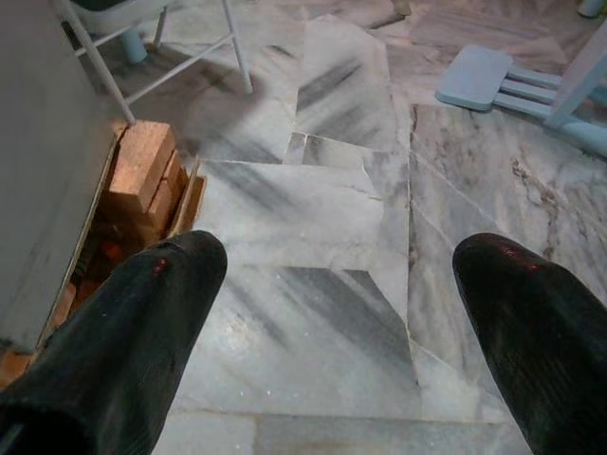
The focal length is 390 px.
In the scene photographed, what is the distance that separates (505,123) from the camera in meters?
1.212

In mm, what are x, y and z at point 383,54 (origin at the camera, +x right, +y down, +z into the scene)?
(282, -608, 1378)

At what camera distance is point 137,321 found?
0.197 ft

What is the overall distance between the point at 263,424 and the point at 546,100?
1253 millimetres

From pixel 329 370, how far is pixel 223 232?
1.294 ft

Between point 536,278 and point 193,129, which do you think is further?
point 193,129

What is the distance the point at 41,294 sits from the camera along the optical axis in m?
0.548

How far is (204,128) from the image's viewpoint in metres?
1.115

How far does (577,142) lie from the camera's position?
1173mm

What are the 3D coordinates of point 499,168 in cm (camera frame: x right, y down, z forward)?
(55.5, -16.2, 110.2)

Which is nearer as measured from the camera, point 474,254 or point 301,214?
point 474,254

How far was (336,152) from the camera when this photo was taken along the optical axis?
3.591 ft

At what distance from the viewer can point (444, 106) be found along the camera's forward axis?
124.0cm

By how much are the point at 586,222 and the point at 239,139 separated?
0.958 m

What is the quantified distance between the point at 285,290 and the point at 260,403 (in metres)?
0.233

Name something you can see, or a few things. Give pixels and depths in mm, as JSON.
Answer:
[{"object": "bricks", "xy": [143, 174], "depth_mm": 764}]

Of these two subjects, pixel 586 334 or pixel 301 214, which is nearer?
pixel 586 334

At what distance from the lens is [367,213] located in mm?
983
